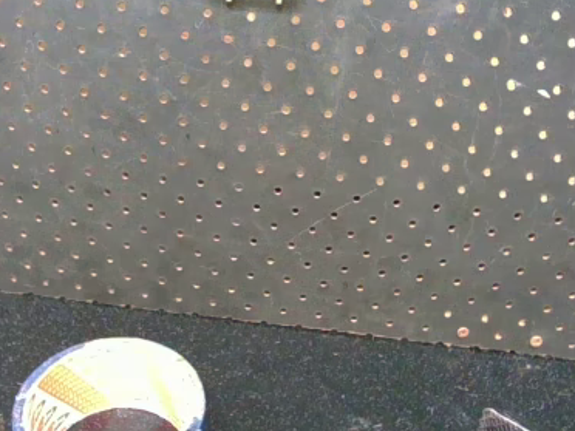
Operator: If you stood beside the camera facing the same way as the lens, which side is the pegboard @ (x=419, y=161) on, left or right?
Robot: right
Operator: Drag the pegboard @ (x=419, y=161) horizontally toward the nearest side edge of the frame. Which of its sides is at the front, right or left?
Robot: right
